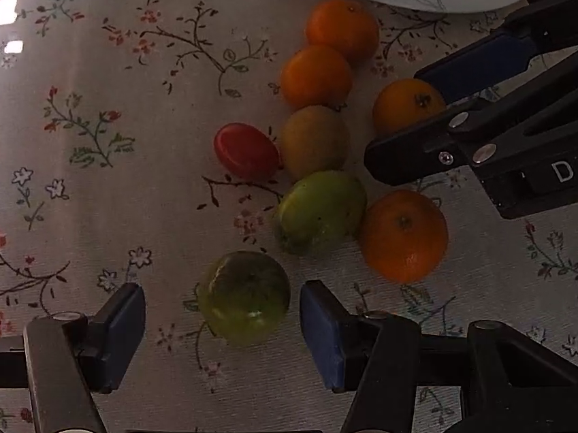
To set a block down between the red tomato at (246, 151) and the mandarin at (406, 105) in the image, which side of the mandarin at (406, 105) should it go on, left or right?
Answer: left
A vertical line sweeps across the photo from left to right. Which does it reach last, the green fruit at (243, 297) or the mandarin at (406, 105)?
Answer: the mandarin
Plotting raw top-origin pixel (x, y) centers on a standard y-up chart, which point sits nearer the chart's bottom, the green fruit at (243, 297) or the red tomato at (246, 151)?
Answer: the red tomato
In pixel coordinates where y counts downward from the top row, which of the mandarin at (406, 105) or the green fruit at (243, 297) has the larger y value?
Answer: the green fruit
